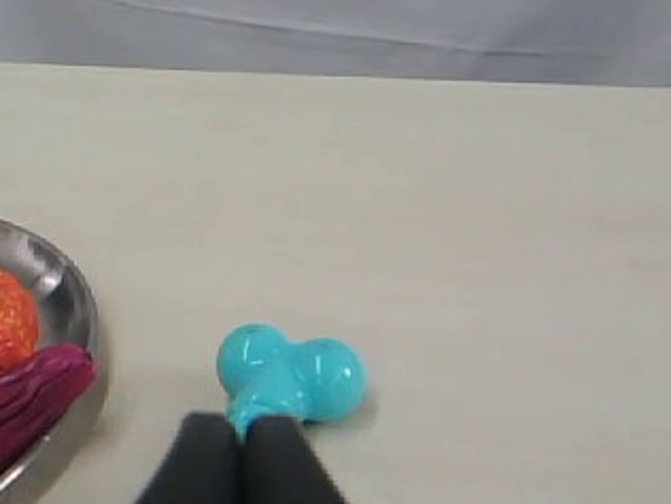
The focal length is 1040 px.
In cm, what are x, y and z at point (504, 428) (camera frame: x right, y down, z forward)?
(6.3, 6.6, 40.8)

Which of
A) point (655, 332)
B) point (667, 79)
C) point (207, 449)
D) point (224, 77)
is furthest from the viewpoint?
point (667, 79)

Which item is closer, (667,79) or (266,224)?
(266,224)

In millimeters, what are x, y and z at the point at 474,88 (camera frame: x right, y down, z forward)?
(87, -104, 675)

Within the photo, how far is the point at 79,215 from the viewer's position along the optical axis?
548 mm

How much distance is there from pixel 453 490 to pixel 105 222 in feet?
0.818

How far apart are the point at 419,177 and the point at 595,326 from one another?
15.1 centimetres

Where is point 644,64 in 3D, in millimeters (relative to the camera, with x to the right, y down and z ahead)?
(288, -177, 1027)

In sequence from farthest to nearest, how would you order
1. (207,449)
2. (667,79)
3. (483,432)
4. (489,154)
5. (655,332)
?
(667,79), (489,154), (655,332), (483,432), (207,449)

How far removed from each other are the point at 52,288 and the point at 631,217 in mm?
284

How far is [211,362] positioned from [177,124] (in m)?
0.242

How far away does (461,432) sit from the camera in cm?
40.5

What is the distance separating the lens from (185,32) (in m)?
1.074

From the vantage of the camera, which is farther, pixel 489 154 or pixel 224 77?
pixel 224 77

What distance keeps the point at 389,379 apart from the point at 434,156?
201 mm

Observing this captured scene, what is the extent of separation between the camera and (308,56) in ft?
3.524

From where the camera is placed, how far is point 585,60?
103.6cm

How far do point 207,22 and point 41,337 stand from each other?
0.683 m

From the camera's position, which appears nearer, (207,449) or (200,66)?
(207,449)

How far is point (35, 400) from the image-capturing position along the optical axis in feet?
1.219

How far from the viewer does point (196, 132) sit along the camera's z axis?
0.630 metres

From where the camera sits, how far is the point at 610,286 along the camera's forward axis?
0.488m

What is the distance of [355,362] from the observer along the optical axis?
406mm
